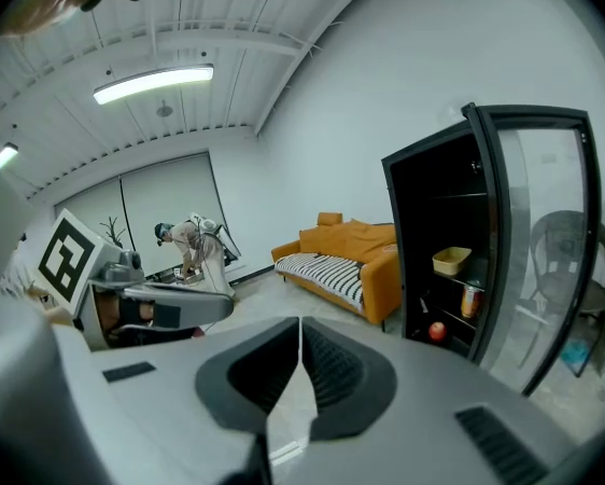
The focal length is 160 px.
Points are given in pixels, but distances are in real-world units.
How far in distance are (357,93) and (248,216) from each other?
247.3 centimetres

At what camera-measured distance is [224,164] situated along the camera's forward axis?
8.514 feet

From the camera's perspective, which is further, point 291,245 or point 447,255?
point 291,245

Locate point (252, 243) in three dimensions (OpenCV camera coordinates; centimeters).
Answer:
(-92.2, 1.4, 290.2)

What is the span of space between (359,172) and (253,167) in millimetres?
2200

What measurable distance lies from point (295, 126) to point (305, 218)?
1.316 metres

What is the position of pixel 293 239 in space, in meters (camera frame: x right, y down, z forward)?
(-0.165, -0.048, 2.923)

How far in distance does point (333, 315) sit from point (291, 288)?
0.868 meters

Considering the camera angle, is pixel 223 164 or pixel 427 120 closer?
pixel 427 120

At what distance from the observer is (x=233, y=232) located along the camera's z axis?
2747 millimetres

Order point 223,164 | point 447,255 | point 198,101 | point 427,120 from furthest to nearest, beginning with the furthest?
point 223,164
point 198,101
point 427,120
point 447,255

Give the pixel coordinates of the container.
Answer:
(453, 260)

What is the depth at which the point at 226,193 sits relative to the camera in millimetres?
2661

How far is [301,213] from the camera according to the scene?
7.997 feet

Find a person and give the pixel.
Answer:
[196, 248]

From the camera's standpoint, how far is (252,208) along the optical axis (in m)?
2.878

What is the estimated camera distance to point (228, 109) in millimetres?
1992

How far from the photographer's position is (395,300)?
3.171 feet

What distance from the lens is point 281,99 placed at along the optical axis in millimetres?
1935
